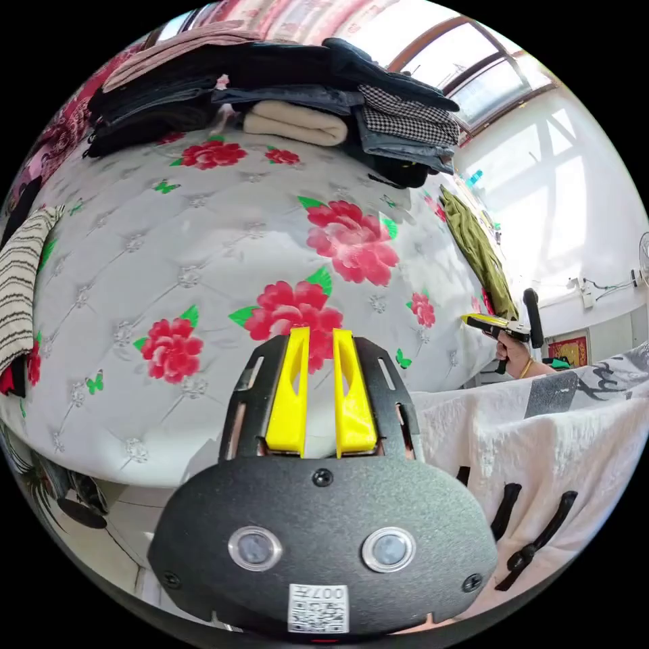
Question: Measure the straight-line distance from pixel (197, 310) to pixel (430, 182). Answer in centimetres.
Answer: 95.8 centimeters

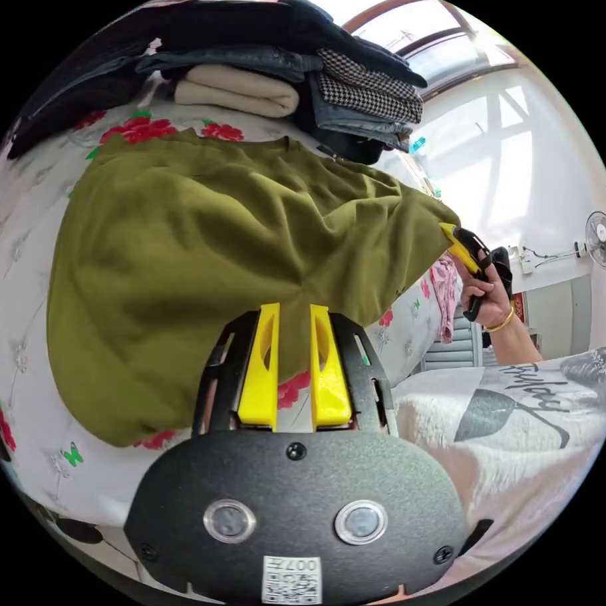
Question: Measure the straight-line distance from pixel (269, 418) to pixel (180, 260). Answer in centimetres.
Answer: 13.7 centimeters

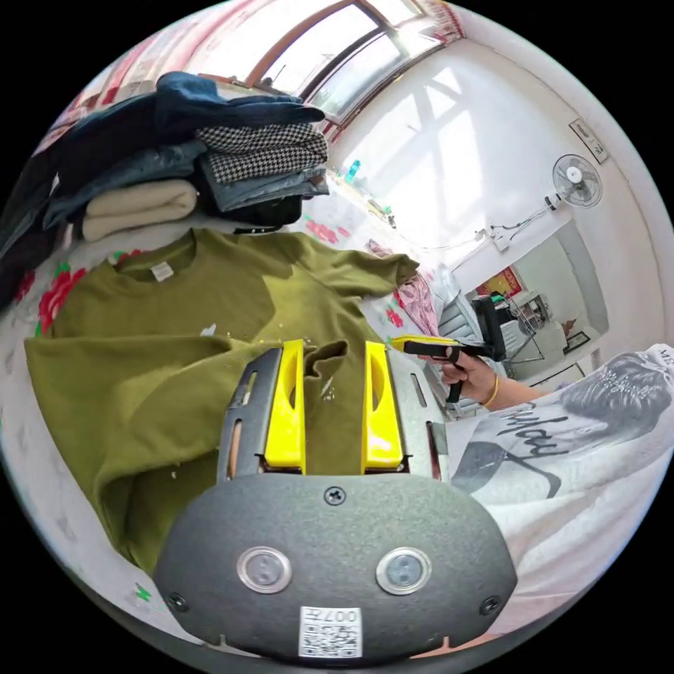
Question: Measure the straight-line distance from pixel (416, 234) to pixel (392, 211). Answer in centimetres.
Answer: 28.0 centimeters

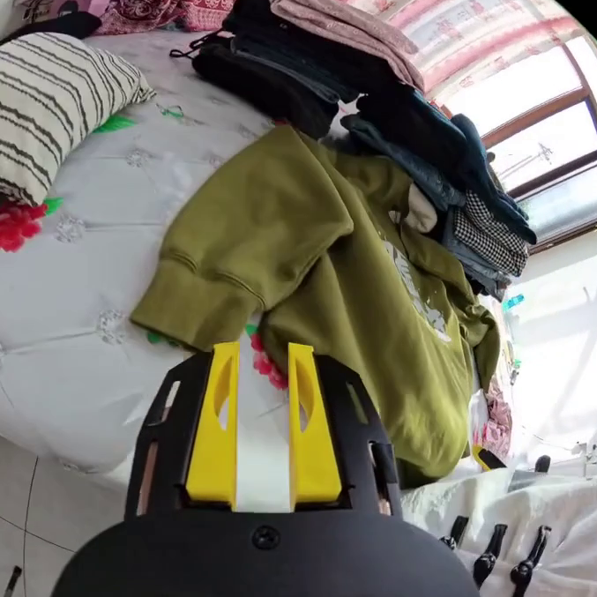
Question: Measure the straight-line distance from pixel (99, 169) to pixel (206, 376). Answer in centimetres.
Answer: 27.1 centimeters

